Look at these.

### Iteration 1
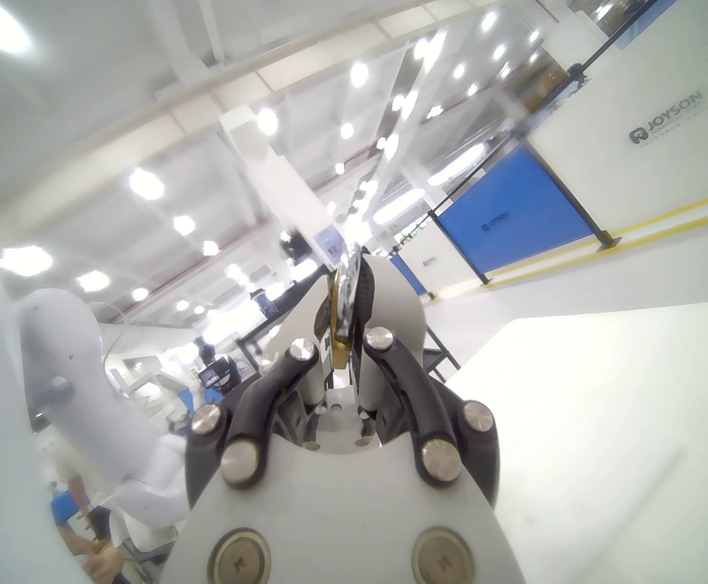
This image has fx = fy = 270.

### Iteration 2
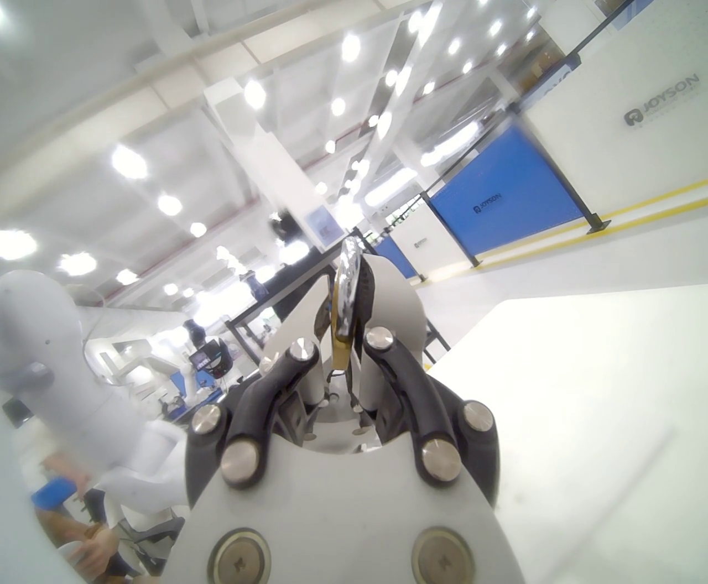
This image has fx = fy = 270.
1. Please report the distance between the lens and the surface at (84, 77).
2.32 meters
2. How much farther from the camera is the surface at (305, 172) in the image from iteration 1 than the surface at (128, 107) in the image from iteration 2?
2.45 meters
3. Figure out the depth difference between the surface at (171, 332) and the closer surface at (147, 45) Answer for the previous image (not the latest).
3.75 meters
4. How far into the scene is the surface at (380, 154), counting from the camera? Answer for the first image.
5.85 meters
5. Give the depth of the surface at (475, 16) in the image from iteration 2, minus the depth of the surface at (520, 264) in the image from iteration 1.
1.57 meters
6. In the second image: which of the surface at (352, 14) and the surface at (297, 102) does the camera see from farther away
The surface at (297, 102)
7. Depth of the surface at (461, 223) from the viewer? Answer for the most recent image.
2.86 meters
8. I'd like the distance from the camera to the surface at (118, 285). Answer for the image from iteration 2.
4.91 meters
